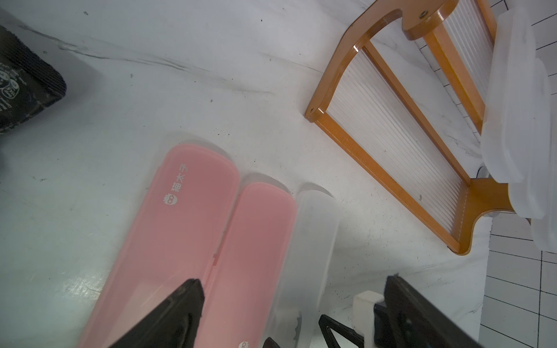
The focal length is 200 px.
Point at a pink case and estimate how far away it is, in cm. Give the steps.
Position in the image: (169, 249)
Endpoints: (125, 240), (207, 277)
Size in the image = sqrt((207 - 125)^2 + (277 - 240)^2) = 90 px
True size ≈ 8.4 cm
Depth = focal length * true size / size in the image = 200 * 8.4 / 90 = 18.7 cm
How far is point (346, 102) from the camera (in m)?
0.32
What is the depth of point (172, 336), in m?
0.08
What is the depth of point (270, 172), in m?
0.26
